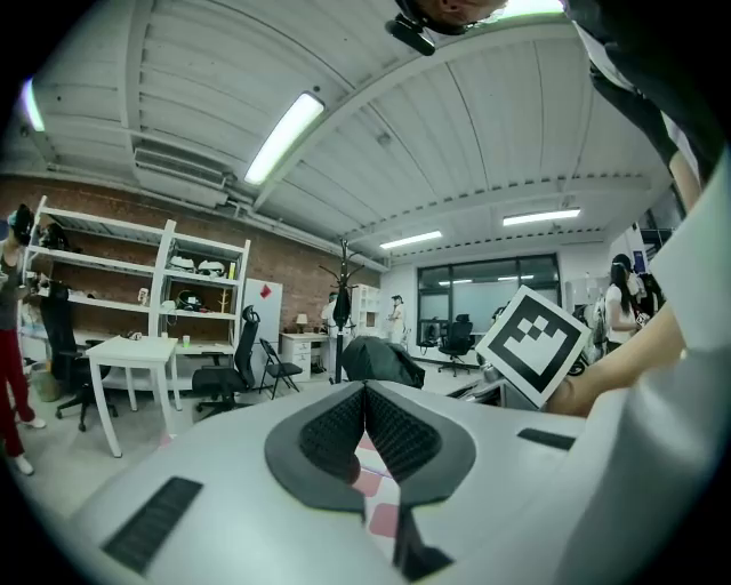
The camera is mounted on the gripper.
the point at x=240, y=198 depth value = 2.02m
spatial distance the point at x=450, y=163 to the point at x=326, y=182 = 1.63m
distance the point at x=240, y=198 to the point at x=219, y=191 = 0.35m
